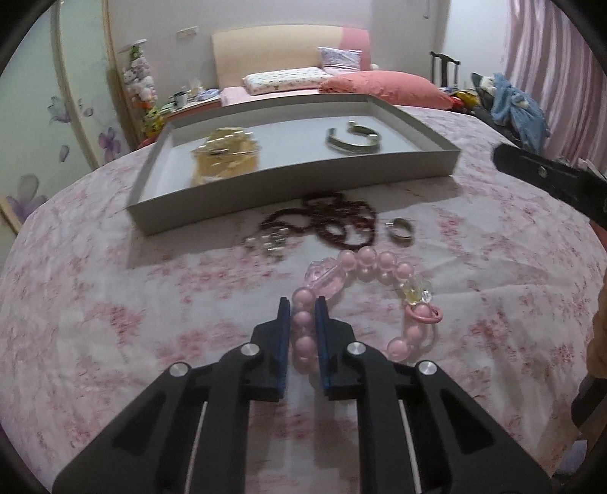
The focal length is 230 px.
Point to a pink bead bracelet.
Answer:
(383, 262)

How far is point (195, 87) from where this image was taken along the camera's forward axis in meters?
1.47

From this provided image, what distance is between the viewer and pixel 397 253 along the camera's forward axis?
153mm

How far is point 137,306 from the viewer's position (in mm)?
127

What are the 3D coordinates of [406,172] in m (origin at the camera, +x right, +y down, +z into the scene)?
(0.098, -0.071, 0.197)

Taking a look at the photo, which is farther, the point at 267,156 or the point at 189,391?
the point at 267,156

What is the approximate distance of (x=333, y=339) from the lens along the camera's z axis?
81 mm

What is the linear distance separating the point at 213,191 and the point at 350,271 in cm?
11.0

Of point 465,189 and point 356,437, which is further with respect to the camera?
point 465,189

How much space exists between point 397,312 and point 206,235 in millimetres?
143

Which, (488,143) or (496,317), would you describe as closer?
(496,317)

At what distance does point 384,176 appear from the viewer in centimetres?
19.4

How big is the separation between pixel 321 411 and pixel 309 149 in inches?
9.52

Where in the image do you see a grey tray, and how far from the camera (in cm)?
[288, 186], 17.6 cm

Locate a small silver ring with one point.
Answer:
(401, 229)

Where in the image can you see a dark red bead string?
[338,220]

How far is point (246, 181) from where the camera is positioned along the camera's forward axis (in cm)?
16.0

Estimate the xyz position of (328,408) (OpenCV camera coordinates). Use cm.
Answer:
(1.2, 7.8, 9.4)

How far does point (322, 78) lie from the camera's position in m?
1.45

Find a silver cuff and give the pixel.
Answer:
[353, 141]

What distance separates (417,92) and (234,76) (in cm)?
148.8

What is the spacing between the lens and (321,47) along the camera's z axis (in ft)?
5.03
